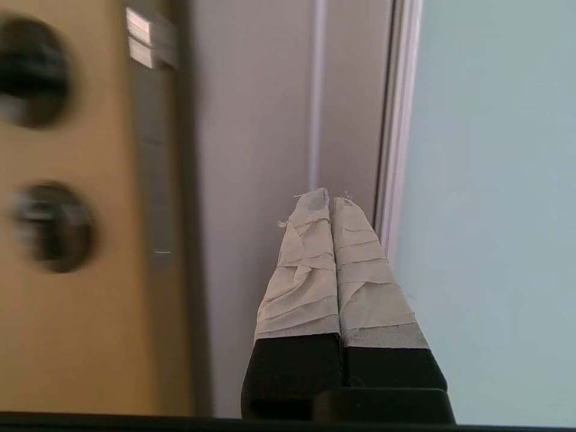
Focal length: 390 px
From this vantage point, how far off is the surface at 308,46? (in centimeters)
Seen from the camera, the surface at 308,46 lies at a depth of 27.6 cm.

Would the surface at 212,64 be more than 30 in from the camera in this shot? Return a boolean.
false

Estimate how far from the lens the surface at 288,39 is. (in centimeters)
Along the camera's viewing axis, the surface at 288,39 is 27.8 cm out.

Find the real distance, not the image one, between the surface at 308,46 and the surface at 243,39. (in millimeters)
Measured point to point, the surface at 308,46 and the surface at 243,39 are 50 mm apart.

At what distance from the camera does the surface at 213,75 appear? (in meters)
The distance between the lens and the surface at 213,75 is 0.294 m.

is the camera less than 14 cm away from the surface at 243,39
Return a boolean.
false

